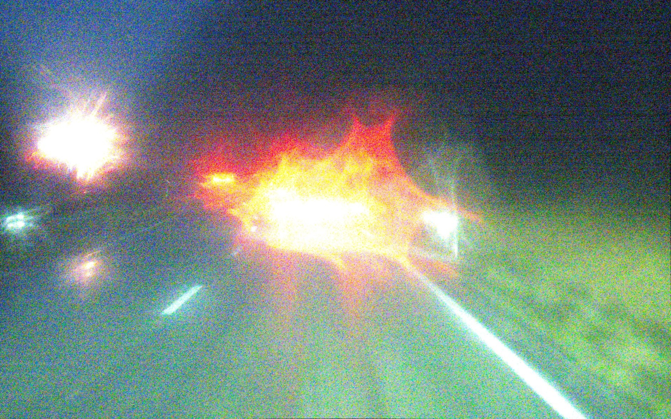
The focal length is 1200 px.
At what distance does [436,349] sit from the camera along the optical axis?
11.0 metres

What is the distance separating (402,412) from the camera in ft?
26.3

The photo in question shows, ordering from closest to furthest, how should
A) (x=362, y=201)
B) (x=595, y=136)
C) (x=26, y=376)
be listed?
(x=26, y=376) < (x=362, y=201) < (x=595, y=136)

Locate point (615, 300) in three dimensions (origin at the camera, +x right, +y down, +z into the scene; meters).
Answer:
(3.34, 1.13, 14.17)

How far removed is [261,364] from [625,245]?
24.4 ft

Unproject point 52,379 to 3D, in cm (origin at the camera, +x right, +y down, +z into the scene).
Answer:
(-219, 136, 937)

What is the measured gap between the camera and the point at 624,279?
14560 millimetres

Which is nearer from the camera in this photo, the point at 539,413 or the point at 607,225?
the point at 539,413

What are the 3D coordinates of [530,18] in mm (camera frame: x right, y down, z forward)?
(5452, -5123, 33067)

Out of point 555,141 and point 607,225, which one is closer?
point 607,225

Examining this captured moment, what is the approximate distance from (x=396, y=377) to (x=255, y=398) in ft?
4.35

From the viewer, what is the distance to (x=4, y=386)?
9111mm

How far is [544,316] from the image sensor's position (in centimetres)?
1231

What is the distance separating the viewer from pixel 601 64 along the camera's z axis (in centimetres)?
3057

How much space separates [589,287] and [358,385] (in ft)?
23.0

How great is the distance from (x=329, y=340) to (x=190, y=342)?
55.3 inches

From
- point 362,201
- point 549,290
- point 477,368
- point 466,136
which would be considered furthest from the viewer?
point 466,136

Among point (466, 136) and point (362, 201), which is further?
point (466, 136)

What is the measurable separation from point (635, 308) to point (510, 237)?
12.4m

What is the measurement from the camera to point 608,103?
3040cm

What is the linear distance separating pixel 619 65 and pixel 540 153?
1019 centimetres

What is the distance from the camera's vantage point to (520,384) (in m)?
9.52

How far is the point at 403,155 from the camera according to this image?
6188 centimetres
